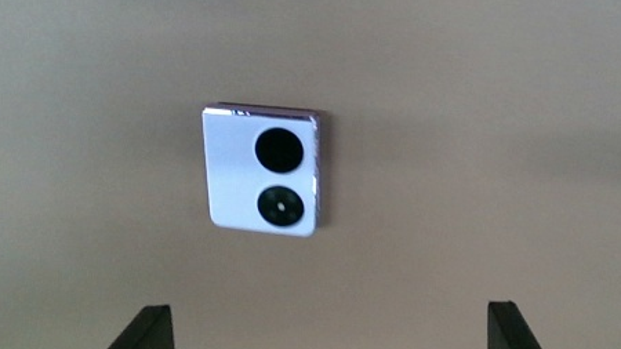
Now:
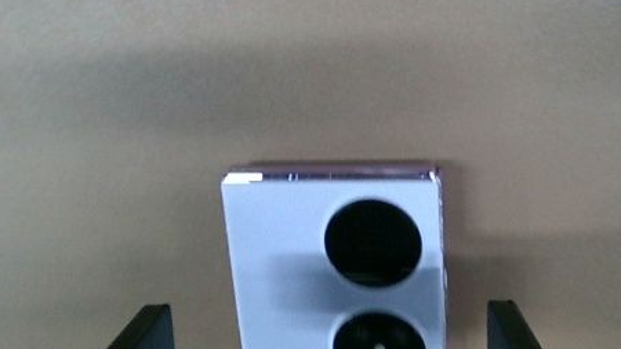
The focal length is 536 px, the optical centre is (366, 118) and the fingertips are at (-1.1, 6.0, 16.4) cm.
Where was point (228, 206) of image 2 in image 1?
[206, 125]
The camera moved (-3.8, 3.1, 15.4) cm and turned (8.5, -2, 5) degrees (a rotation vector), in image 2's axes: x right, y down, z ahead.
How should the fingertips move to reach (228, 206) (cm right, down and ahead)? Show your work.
Match in image 1: (206, 125)
Lens distortion: small, but there's too little parallax to triangulate reliably
Depth ≈ 17.6 cm
Right of the camera = (x - centre x) × depth / focal length = (228 - 366) × 17.6 / 536 = -4.5 cm
Down from the camera = (y - centre y) × depth / focal length = (206 - 118) × 17.6 / 536 = 2.9 cm
From the fingertips = (right, down, depth) - fingertips = (-4.5, 2.9, 17.6) - (-1.1, 6.0, 16.4) = (-3.4, -3.1, 1.2) cm
Is that point where the fingertips would close? no
